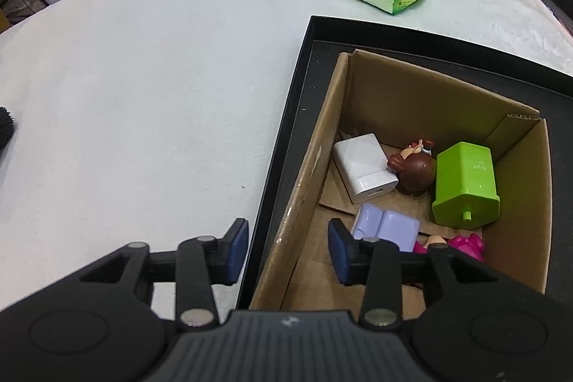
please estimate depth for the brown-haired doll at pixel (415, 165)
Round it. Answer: 22 centimeters
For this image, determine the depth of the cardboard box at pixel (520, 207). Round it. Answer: 17 centimeters
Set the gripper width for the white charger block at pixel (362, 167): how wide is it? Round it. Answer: 4 centimeters
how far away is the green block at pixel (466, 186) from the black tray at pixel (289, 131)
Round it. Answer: 15 centimeters
